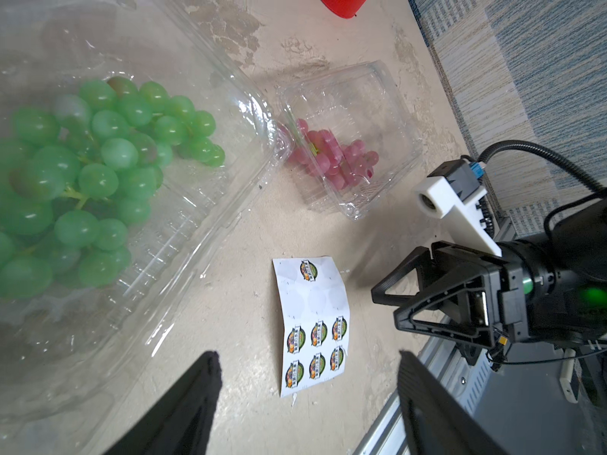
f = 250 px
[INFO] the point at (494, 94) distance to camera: 558 millimeters.
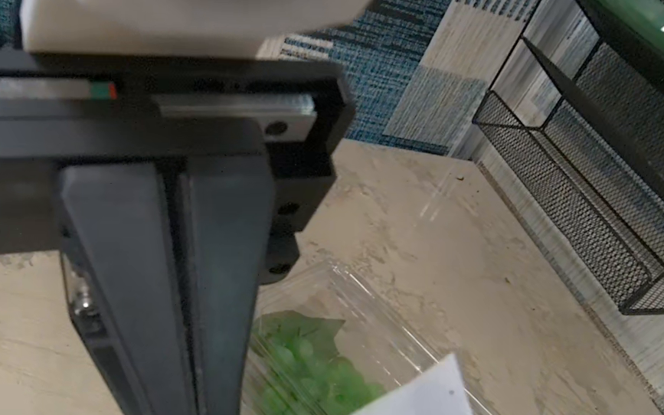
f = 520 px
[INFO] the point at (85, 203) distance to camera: 98 millimeters.
